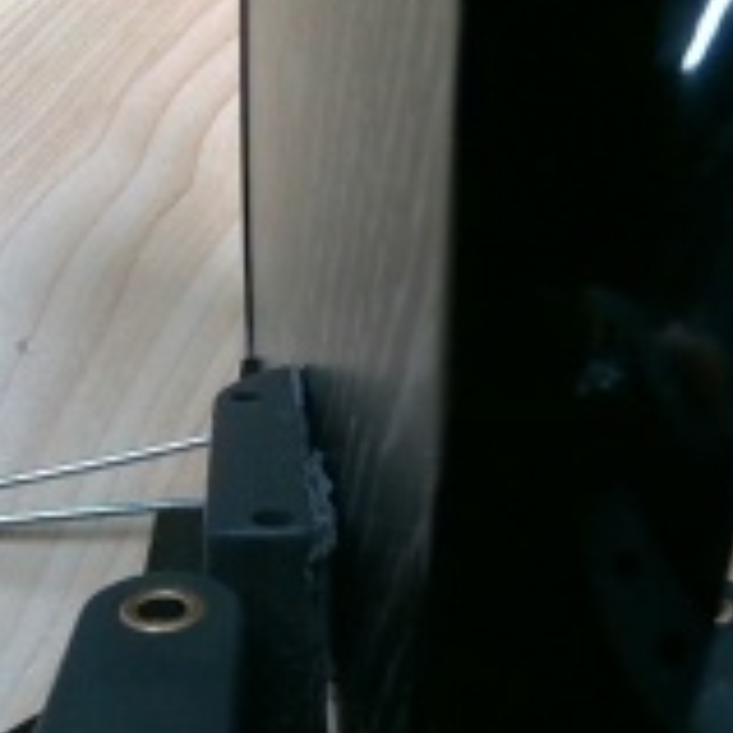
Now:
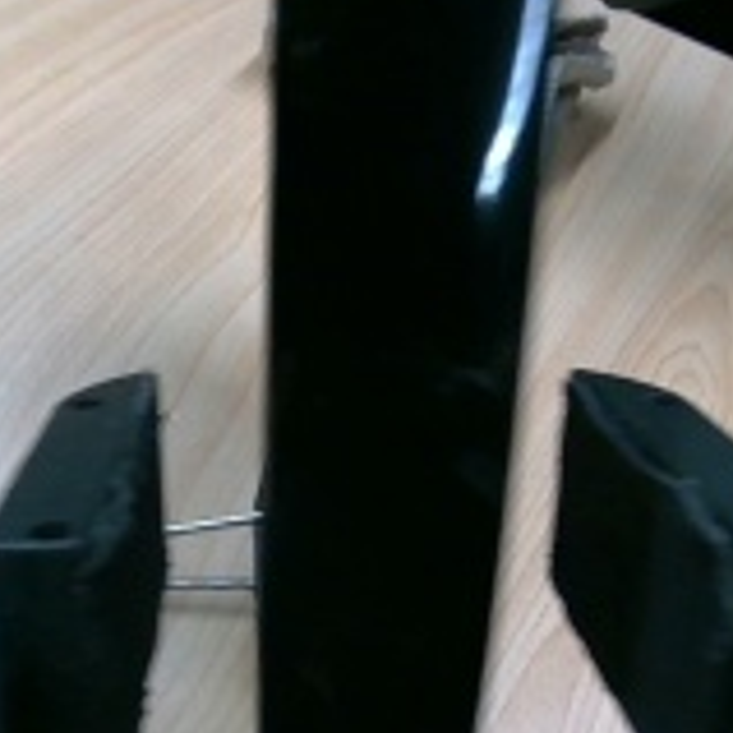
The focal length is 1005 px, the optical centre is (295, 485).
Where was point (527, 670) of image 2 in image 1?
hidden
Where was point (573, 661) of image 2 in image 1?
hidden
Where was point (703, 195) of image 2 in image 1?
hidden
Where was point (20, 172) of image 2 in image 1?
out of view
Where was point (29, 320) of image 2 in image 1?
out of view
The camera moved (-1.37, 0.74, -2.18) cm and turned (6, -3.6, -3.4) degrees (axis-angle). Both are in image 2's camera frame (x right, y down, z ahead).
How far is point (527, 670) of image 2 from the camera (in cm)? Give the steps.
Same point in image 1: hidden, so can't triangulate
Estimated depth: about 23.1 cm
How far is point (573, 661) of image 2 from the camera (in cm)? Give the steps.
Same point in image 1: hidden, so can't triangulate
Estimated depth: about 23.5 cm
